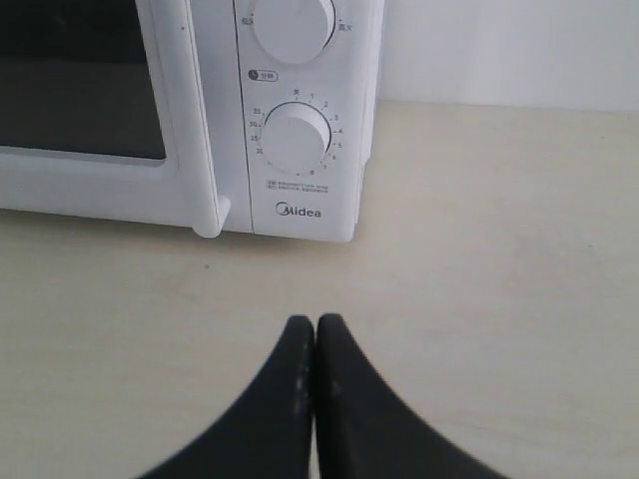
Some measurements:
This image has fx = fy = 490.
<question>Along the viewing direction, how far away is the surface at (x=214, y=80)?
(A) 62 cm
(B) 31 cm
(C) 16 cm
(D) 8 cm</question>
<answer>B</answer>
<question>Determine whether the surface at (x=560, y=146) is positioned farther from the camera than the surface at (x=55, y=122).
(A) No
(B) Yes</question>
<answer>B</answer>
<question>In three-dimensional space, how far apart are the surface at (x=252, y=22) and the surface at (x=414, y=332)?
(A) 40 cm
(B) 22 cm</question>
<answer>B</answer>
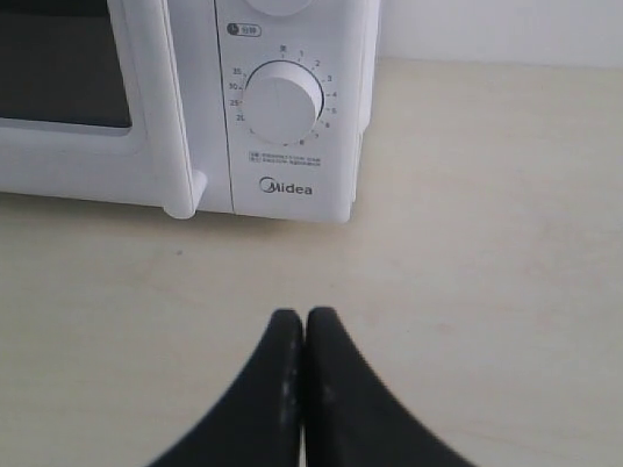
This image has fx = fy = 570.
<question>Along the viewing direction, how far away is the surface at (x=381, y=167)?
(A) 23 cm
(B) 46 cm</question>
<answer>B</answer>
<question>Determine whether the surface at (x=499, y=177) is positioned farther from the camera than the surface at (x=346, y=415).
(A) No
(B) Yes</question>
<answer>B</answer>
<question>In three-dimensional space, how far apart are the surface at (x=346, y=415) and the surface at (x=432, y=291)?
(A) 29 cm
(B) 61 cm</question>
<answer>A</answer>
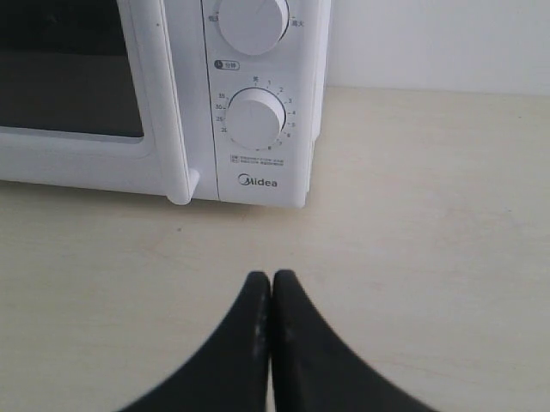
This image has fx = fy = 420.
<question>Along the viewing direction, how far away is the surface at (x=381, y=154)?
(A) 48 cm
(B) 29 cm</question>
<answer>A</answer>
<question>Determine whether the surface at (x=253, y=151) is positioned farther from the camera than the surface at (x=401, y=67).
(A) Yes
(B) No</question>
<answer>B</answer>
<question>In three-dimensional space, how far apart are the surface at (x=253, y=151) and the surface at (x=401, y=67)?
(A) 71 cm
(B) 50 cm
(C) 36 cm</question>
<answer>C</answer>
